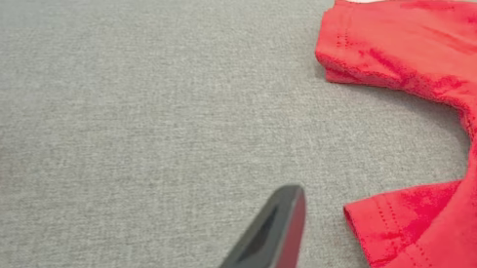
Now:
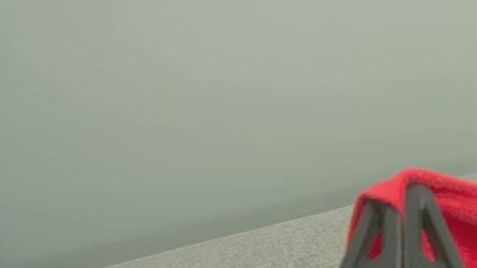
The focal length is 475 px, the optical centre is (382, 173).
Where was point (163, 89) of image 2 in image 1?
out of view
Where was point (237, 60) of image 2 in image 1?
out of view
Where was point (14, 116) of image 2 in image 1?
out of view
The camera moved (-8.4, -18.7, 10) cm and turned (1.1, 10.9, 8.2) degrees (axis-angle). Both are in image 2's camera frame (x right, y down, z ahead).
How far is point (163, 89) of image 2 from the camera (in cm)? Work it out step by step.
In image 1: out of view, so can't triangulate
Depth ≈ 46.0 cm
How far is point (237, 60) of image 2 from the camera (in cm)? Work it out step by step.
In image 1: out of view, so can't triangulate
Depth ≈ 48.1 cm
